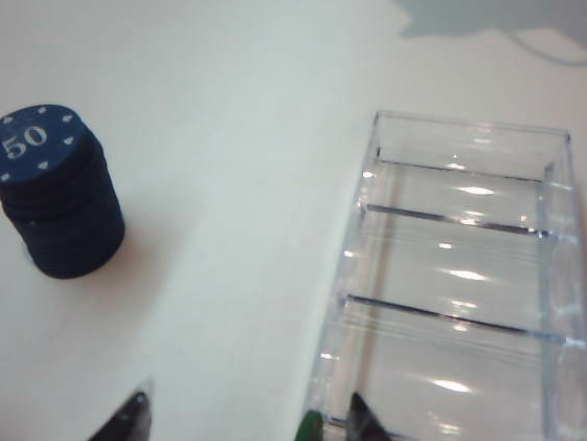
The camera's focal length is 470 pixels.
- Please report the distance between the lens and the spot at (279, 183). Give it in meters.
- 0.215 meters
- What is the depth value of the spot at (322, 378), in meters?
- 0.161 meters
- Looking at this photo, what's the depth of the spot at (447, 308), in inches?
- 6.8 inches
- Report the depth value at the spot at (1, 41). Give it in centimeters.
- 30.8 centimeters
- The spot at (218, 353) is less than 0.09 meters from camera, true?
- no
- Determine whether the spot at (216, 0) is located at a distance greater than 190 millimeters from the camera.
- yes
